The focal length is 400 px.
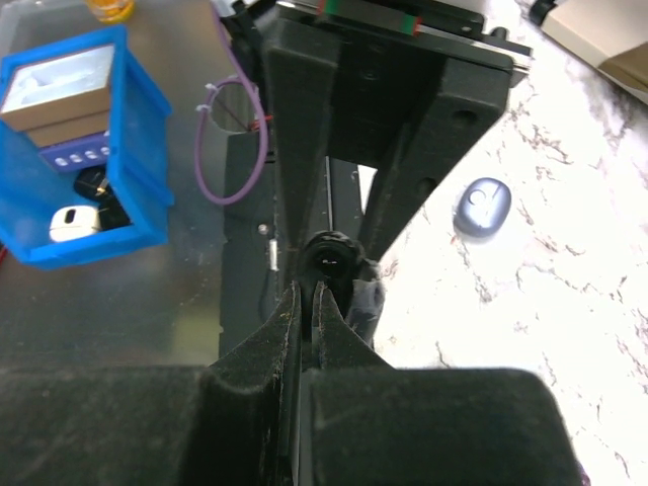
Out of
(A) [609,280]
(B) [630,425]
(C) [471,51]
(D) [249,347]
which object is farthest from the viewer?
(A) [609,280]

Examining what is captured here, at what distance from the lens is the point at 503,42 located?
121mm

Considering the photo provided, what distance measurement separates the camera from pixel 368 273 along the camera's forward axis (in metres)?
0.155

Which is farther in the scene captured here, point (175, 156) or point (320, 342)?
point (175, 156)

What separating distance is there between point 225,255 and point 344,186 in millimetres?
156

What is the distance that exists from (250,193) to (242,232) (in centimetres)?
4.8

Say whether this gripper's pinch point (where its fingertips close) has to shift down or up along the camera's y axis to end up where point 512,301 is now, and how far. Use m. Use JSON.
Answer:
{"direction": "down", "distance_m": 0.035}

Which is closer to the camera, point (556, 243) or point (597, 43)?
point (556, 243)

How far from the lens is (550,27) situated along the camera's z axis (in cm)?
46.3

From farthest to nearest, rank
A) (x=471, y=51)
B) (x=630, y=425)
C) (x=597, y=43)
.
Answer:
1. (x=597, y=43)
2. (x=630, y=425)
3. (x=471, y=51)

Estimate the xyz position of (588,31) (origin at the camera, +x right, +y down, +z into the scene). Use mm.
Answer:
(293, -238, 439)

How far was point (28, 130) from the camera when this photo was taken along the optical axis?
0.440 meters

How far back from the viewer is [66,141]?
0.454m

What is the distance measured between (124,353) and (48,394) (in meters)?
0.453

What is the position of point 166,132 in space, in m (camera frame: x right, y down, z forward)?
(-0.211, -0.149, 0.521)

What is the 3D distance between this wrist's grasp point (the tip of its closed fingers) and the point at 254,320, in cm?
28.2

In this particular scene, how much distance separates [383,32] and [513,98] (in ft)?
1.365

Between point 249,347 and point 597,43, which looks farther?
point 597,43

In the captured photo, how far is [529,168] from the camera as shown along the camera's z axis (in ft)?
1.399

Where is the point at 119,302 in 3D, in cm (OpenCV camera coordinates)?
(-23.5, 6.5, 44.9)

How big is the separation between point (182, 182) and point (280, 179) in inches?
14.88

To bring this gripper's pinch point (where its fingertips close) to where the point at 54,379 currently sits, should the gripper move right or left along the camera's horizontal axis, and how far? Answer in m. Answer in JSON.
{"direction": "left", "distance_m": 0.018}

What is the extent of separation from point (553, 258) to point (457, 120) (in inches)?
13.01

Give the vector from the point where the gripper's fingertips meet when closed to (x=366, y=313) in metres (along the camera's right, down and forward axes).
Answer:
(0.021, 0.006, 0.002)

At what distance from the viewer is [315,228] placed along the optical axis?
0.445 meters

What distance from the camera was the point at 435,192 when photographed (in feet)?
1.423

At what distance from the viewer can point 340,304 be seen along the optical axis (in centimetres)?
16.6
